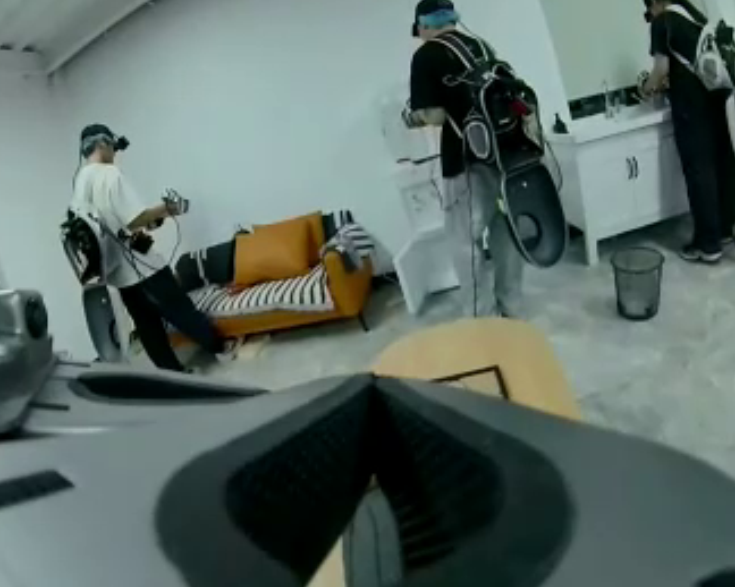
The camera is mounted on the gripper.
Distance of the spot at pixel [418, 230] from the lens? 197.7 centimetres.
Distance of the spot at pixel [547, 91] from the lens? 169.7 centimetres.
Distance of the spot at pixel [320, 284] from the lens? 189.9 centimetres.
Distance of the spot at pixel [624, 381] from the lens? 106.0 centimetres.
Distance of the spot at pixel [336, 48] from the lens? 178.1 centimetres.
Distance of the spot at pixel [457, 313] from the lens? 187.1 centimetres.
